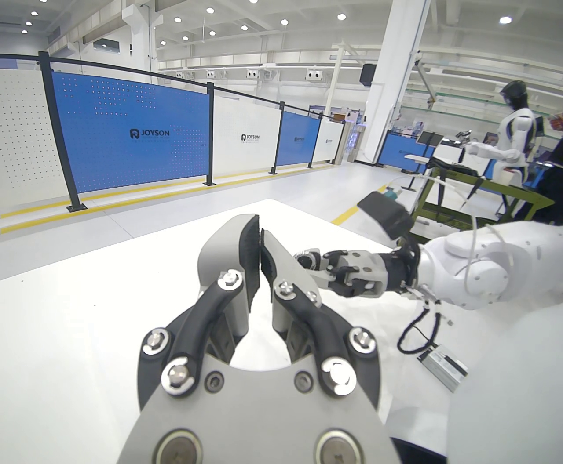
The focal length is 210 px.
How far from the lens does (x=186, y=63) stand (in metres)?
5.762

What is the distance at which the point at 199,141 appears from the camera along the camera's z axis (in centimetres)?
247.5

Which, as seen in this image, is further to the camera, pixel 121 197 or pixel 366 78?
pixel 366 78

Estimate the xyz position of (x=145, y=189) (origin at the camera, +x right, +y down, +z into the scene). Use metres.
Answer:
(-1.323, -0.497, 2.266)

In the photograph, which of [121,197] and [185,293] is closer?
[185,293]

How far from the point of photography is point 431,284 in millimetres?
280

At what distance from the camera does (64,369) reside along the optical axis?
9.62 inches

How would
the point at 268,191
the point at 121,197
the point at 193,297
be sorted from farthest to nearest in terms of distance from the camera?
1. the point at 268,191
2. the point at 121,197
3. the point at 193,297

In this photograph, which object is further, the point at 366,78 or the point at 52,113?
the point at 366,78

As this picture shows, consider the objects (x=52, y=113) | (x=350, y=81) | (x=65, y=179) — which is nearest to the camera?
(x=52, y=113)

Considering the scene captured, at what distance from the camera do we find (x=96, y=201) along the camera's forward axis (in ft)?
6.146

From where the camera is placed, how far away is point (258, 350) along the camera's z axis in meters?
0.312

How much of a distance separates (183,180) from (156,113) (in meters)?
0.831

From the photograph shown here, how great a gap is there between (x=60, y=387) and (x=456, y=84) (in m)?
7.750

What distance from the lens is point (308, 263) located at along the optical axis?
1.057 ft

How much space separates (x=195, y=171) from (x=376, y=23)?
18.397 ft

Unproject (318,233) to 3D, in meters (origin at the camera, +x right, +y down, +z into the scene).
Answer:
(0.168, -0.005, 0.678)

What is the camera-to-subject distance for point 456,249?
10.94 inches

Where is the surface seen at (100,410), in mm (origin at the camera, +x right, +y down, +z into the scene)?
(-188, 199, 216)

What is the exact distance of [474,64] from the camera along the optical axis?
4.104 meters

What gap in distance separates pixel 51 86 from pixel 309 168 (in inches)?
161.99

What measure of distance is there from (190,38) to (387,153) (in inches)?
253.06

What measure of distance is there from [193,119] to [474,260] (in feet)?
8.697
